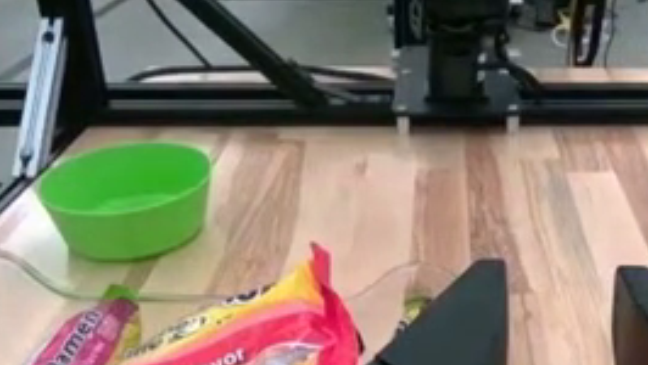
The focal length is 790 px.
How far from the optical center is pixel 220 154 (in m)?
0.751

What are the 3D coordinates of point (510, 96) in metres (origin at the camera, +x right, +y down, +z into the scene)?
(0.186, -0.086, 0.771)

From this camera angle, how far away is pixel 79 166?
25.45 inches

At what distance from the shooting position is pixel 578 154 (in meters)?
0.702

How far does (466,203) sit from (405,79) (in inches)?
9.17

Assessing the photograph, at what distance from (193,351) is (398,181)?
1.307 feet

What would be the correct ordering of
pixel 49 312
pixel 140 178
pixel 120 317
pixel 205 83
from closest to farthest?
pixel 120 317 → pixel 49 312 → pixel 140 178 → pixel 205 83

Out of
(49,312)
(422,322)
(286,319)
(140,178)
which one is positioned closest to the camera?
(422,322)

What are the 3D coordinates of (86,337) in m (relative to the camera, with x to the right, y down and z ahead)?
(-0.098, 0.066, 0.366)

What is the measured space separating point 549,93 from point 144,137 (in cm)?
40.2

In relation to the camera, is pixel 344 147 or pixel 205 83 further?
pixel 205 83

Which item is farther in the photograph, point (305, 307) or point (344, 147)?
point (344, 147)

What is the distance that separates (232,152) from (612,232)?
35.3 cm

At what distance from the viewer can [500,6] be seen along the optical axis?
0.718 meters

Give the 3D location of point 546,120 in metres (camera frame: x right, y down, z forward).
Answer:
(0.223, -0.062, 0.769)

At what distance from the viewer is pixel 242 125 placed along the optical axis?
81.5 cm

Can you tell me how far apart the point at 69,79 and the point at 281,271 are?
0.348 m

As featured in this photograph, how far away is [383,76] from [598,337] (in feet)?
1.509

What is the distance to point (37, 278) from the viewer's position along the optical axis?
1.927 ft

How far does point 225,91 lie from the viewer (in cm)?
85.7

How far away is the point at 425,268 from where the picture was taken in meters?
0.557

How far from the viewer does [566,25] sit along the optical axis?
1.661 metres

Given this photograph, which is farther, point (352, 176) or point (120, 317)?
point (352, 176)
